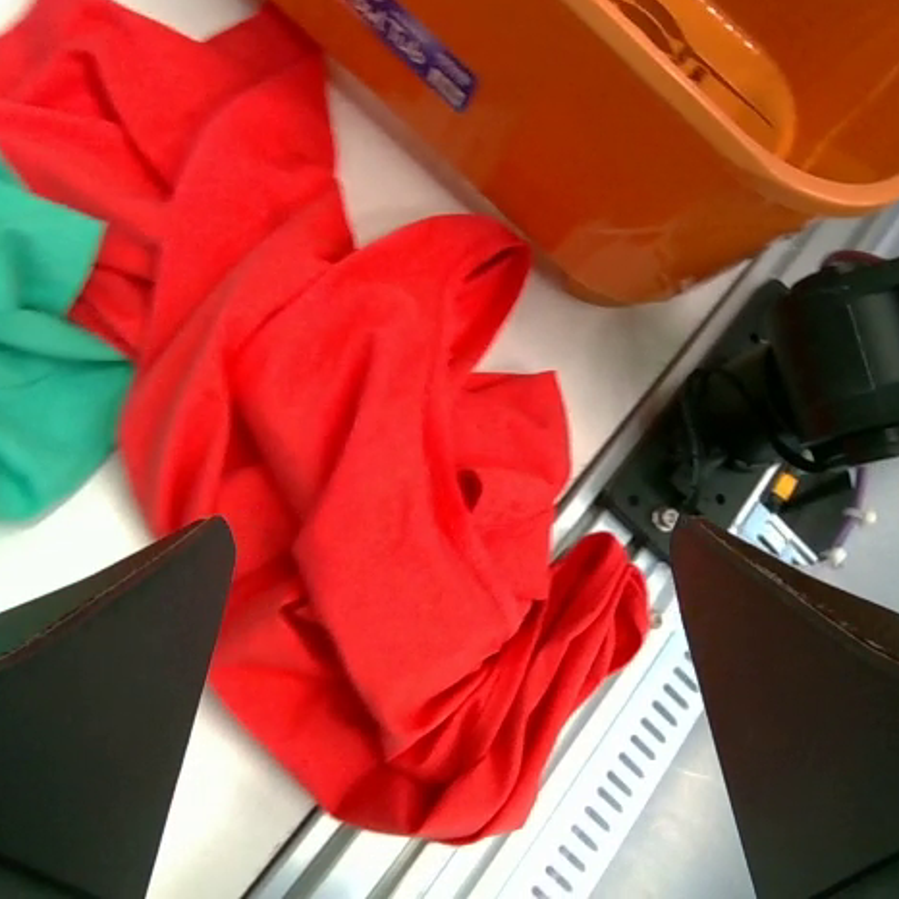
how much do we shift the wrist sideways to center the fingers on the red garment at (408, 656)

Left by 2 cm

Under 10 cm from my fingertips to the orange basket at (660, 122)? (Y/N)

N

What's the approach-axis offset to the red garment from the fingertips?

5 cm

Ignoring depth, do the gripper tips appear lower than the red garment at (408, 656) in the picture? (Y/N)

N

